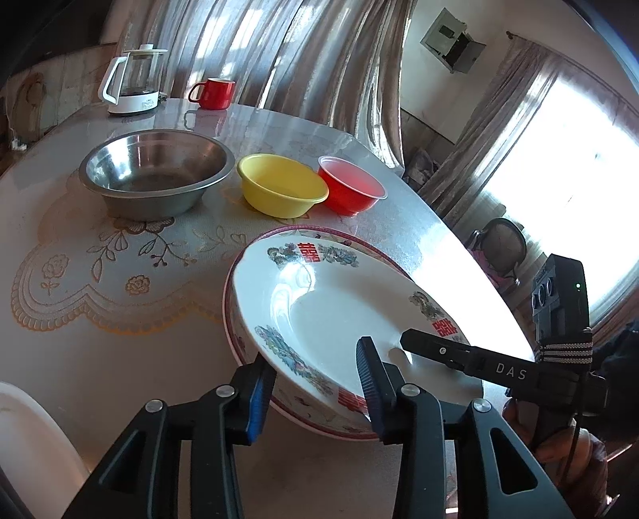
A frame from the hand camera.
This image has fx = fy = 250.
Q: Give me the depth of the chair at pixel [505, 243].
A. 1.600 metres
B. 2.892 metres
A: A
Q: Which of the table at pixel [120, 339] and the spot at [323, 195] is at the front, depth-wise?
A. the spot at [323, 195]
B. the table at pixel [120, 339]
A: B
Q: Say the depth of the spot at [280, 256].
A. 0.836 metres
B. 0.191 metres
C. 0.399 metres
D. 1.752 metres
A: B
